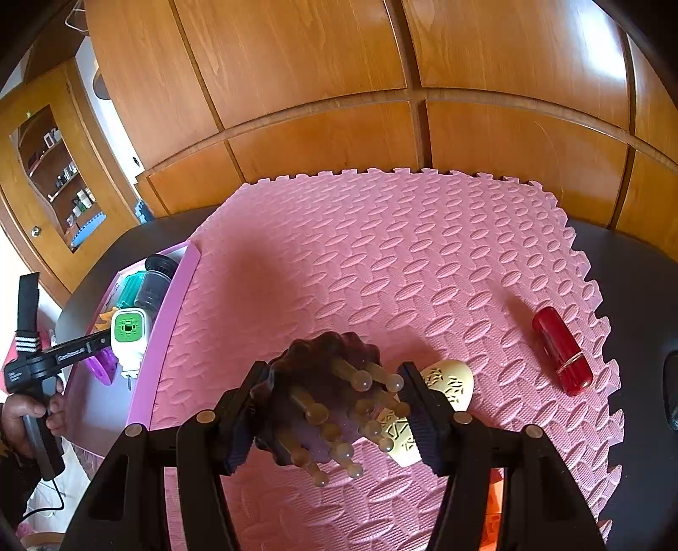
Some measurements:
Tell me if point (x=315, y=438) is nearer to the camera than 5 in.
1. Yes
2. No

1

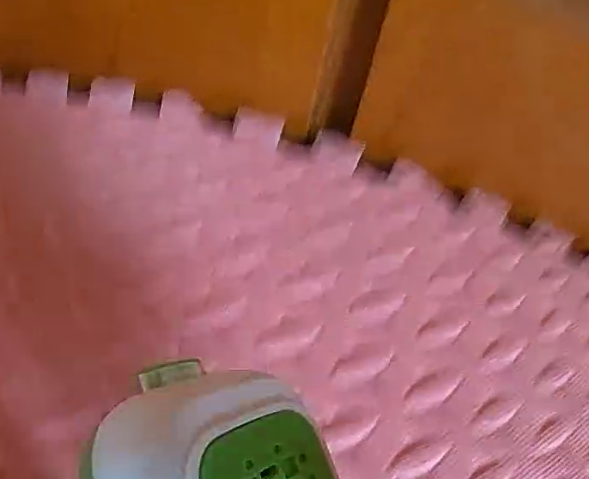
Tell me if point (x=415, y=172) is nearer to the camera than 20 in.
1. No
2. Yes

2

